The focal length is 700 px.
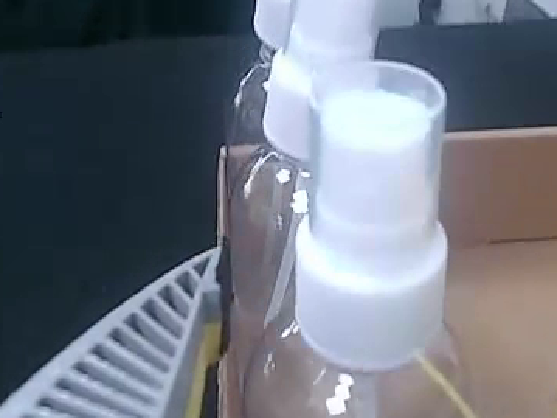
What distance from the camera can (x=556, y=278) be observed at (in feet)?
0.871

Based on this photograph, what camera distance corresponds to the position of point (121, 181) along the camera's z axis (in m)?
0.316

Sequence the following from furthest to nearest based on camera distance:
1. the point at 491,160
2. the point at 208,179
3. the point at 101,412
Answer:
the point at 208,179 > the point at 491,160 > the point at 101,412

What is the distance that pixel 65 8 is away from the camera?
0.597 m

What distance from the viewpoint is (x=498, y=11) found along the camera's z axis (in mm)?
1334

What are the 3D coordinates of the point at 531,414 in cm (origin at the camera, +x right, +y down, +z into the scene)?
(8.1, 6.5, 22.9)

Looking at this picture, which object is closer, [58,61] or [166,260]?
[166,260]

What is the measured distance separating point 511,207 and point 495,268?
0.025 meters

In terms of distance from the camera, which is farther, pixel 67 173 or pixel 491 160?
pixel 67 173

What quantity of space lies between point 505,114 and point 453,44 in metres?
0.070

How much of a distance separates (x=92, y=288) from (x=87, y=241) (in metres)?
0.027

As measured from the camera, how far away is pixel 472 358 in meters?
0.244

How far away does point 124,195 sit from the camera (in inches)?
12.16

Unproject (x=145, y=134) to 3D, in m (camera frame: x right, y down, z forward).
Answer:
(-0.066, -0.037, 0.346)

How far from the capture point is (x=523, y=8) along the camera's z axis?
123.6cm

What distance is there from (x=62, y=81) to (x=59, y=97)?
0.018 metres

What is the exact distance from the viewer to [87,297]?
262 millimetres

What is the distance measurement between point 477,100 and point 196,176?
164 millimetres

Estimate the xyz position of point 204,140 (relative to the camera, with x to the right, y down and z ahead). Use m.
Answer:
(-0.037, -0.033, 0.344)

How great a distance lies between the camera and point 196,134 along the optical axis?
348 millimetres

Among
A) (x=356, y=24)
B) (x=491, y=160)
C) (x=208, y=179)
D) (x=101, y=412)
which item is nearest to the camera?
(x=101, y=412)

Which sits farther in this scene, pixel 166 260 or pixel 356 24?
pixel 166 260
